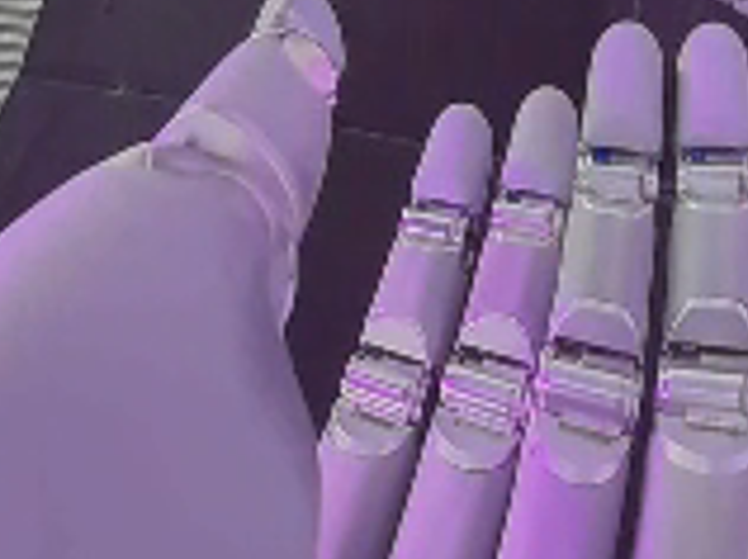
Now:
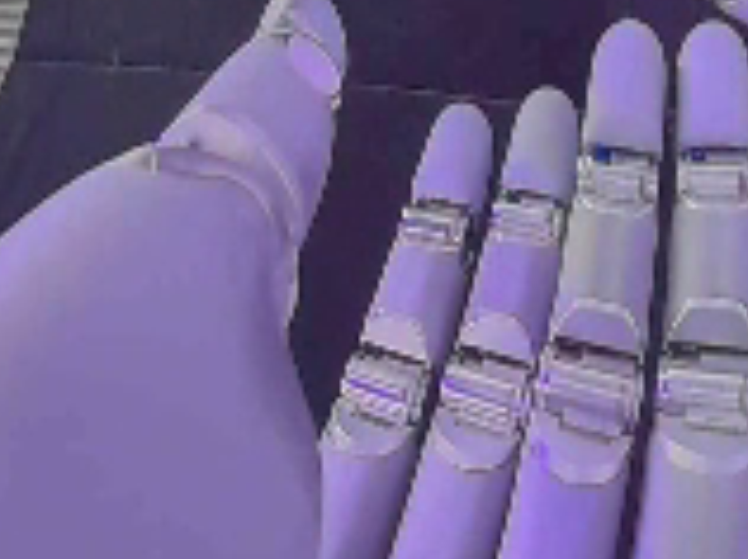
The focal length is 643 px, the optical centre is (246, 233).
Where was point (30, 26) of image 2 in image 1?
[38, 41]
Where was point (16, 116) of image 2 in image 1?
[19, 131]
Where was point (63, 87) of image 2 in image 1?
[68, 108]
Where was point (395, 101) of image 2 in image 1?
[395, 154]
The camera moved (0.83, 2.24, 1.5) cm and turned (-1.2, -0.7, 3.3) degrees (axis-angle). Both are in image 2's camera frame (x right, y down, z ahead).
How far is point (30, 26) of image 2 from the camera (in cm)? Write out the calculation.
Same point in image 1: (38, 41)
Lens distortion: too large to triangulate
Depth by eye ≈ 120.5 cm
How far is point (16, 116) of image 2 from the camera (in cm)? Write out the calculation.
Same point in image 1: (19, 131)
Lens distortion: too large to triangulate
Depth by eye ≈ 117.3 cm
